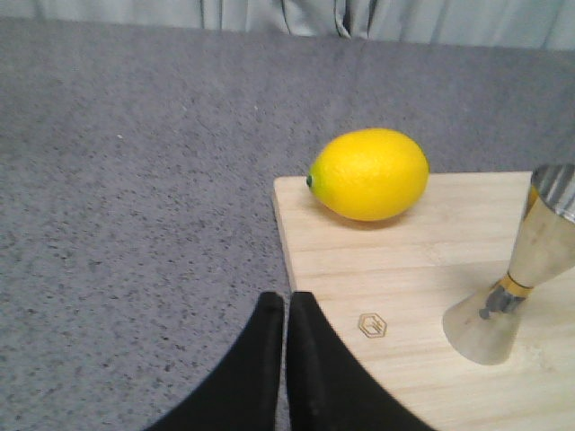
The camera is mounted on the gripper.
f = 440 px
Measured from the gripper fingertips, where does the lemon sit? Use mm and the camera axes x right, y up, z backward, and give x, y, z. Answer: (53, 47, -174)
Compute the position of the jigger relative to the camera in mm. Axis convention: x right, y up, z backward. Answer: (109, -71, -251)
